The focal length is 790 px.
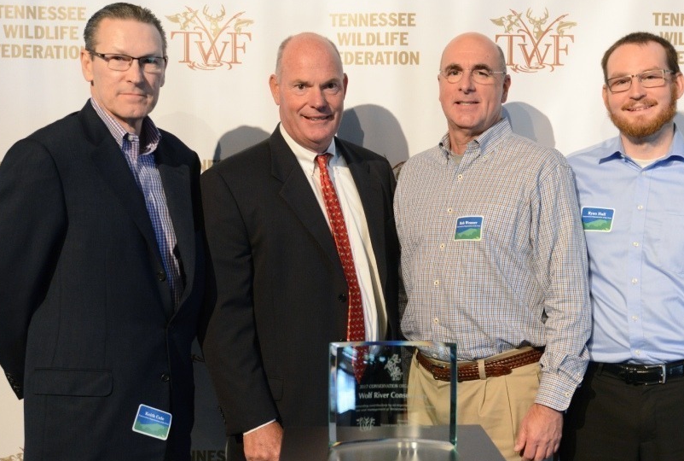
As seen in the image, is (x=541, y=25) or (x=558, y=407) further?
(x=541, y=25)

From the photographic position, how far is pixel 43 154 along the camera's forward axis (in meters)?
2.07

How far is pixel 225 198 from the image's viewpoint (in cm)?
237

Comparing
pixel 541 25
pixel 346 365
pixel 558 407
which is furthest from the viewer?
pixel 541 25

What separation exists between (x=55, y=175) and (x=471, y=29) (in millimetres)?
1635

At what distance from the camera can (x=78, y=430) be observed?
6.64 feet

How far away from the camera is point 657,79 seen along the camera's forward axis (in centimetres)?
239

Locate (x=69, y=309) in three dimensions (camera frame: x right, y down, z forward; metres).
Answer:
(-0.71, 0.20, 2.07)

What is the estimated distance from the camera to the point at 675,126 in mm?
2444

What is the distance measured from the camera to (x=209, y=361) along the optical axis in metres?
2.31

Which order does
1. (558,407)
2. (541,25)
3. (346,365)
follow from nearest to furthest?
1. (346,365)
2. (558,407)
3. (541,25)

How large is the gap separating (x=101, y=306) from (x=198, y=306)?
304 mm

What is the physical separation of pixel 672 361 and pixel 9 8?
260cm

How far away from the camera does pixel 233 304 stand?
229 cm

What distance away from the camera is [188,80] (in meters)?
3.00

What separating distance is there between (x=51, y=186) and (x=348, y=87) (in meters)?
1.31

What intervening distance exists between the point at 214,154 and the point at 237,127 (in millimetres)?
135

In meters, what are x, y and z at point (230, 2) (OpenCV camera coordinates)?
(-0.41, -0.85, 2.98)

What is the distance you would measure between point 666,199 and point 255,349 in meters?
1.31

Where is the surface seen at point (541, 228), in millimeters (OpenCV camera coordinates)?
(587, -6, 2296)

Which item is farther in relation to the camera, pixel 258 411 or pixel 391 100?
pixel 391 100

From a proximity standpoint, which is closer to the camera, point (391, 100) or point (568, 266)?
point (568, 266)

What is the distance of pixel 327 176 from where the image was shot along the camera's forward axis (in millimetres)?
2496
